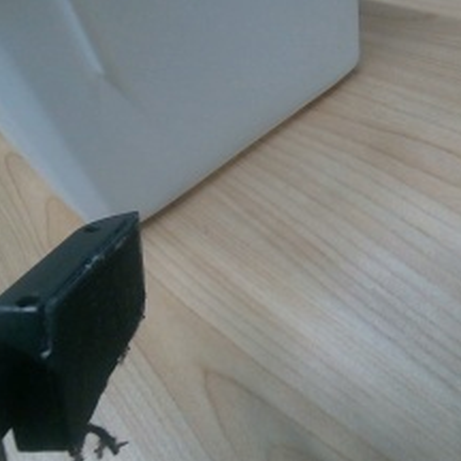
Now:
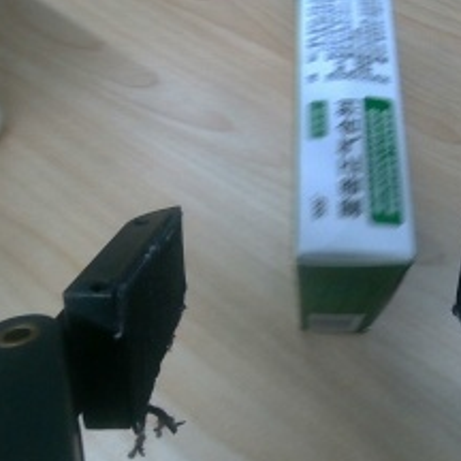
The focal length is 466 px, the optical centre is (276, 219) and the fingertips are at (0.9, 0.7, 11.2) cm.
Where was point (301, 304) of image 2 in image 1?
out of view
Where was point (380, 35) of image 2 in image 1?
out of view
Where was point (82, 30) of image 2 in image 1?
[408, 10]
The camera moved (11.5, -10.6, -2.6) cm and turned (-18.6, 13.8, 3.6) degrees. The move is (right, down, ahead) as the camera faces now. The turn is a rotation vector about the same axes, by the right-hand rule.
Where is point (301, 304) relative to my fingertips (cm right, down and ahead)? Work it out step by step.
In image 1: out of view, so can't triangulate
Depth by eye ≈ 14.6 cm
Right of the camera = (x - centre x) × depth / focal length = (301 - 276) × 14.6 / 466 = 0.8 cm
Down from the camera = (y - centre y) × depth / focal length = (304 - 219) × 14.6 / 466 = 2.7 cm
Offset = (right, down, depth) - fingertips = (0.8, 2.7, 14.6) - (0.9, 0.7, 11.2) = (-0.1, 2.0, 3.4) cm
Between the fingers? no
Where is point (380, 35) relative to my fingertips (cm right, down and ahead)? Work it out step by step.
In image 1: out of view, so can't triangulate
Depth by eye ≈ 13.0 cm
Right of the camera = (x - centre x) × depth / focal length = (380 - 276) × 13.0 / 466 = 2.9 cm
Down from the camera = (y - centre y) × depth / focal length = (35 - 219) × 13.0 / 466 = -5.1 cm
Offset = (right, down, depth) - fingertips = (2.9, -5.1, 13.0) - (0.9, 0.7, 11.2) = (2.0, -5.8, 1.8) cm
Between the fingers? no
